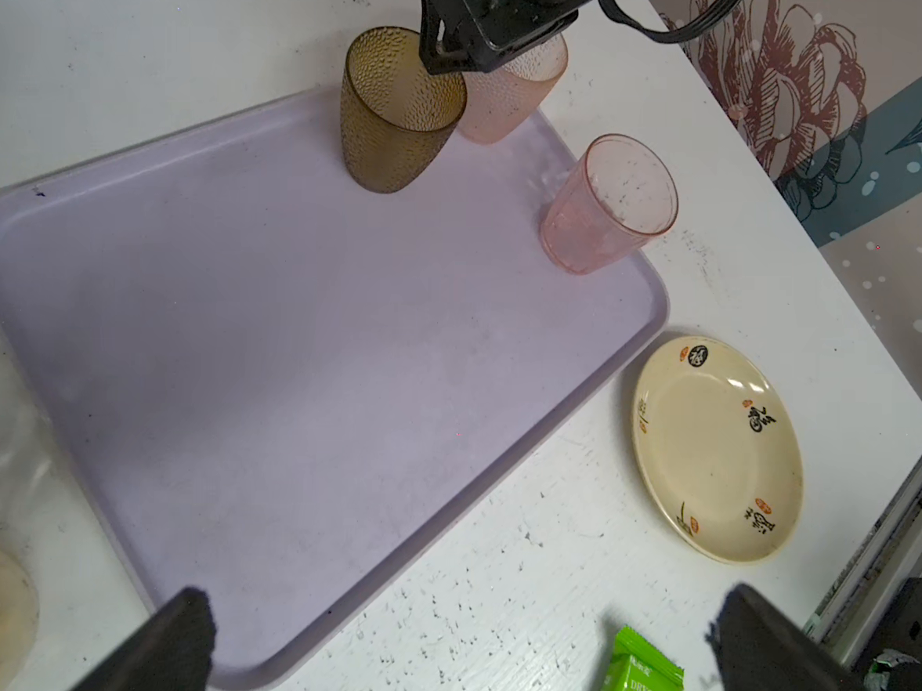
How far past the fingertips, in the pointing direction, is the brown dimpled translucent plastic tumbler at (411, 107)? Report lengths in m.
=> 0.323 metres
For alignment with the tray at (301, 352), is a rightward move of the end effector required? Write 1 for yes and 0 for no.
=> 0
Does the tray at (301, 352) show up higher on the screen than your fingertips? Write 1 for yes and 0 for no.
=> 1
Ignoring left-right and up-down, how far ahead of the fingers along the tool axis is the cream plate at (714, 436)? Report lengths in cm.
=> 25.2 centimetres
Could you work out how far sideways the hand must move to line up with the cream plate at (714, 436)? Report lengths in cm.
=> right: 19.2 centimetres
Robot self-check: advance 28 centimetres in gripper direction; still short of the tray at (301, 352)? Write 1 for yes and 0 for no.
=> 0
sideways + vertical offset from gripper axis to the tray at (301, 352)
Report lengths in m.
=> left: 0.092 metres / down: 0.073 metres
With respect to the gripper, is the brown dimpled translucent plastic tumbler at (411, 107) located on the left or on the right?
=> left
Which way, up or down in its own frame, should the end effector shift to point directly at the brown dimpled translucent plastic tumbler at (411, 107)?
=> up
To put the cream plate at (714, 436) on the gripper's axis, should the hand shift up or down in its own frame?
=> down
